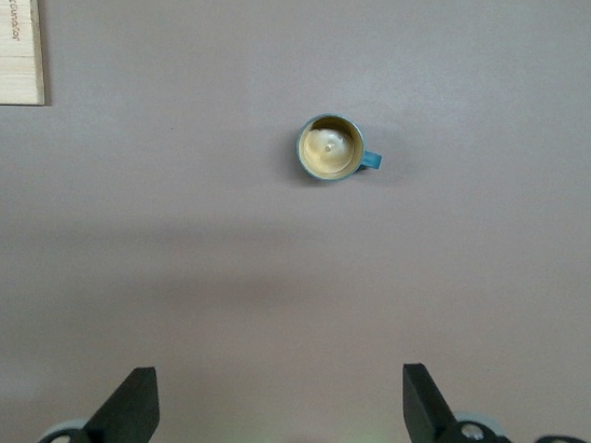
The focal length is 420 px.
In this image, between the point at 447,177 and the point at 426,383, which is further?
the point at 447,177

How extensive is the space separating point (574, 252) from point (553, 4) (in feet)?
1.138

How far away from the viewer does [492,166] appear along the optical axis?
0.582m

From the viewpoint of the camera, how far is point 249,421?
0.674 metres

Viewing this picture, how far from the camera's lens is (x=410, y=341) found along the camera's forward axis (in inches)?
24.92

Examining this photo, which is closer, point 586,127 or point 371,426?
point 586,127

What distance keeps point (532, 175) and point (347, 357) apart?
383 mm

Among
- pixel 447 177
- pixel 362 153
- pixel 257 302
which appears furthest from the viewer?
pixel 257 302

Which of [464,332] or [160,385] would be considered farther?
[160,385]

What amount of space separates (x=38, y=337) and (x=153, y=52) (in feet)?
1.574

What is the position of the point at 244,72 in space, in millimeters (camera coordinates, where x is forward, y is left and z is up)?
(585, 71, 208)

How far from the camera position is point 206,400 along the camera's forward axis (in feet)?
2.206

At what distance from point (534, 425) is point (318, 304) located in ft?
1.294

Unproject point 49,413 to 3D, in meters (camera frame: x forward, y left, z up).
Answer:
(0.694, 0.404, -0.315)

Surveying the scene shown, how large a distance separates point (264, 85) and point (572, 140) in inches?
17.29

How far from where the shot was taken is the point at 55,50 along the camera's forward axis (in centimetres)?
59.7

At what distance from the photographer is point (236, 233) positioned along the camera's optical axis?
62.4cm

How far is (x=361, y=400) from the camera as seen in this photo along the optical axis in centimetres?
65.5

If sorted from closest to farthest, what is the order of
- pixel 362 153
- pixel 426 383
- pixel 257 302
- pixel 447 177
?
pixel 426 383 → pixel 362 153 → pixel 447 177 → pixel 257 302

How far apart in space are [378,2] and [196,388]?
634 millimetres

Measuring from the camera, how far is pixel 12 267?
2.152ft

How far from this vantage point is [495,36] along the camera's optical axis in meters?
0.553

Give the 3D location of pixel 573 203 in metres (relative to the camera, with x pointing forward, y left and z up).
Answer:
(0.582, -0.400, 0.026)
